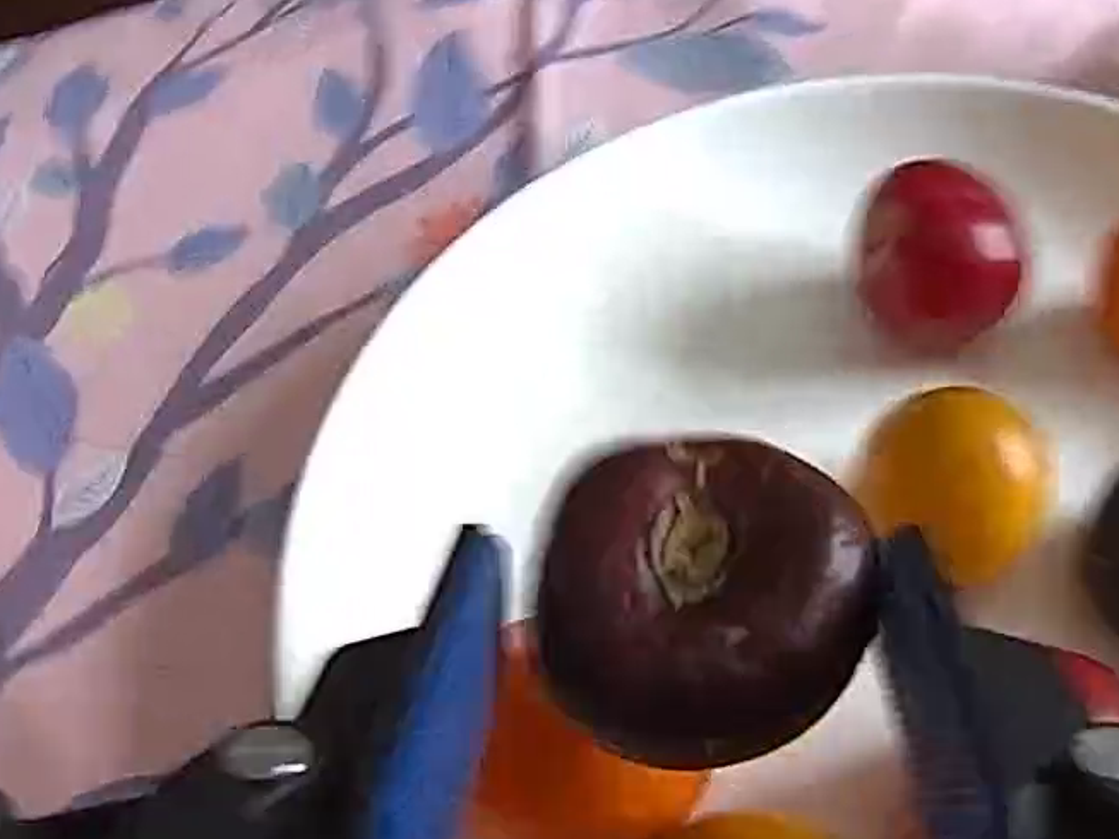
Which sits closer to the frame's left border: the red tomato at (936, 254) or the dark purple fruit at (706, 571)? The dark purple fruit.
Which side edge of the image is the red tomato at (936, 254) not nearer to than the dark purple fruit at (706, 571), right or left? Left.
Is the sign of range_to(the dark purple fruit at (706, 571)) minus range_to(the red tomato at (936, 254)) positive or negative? Negative.
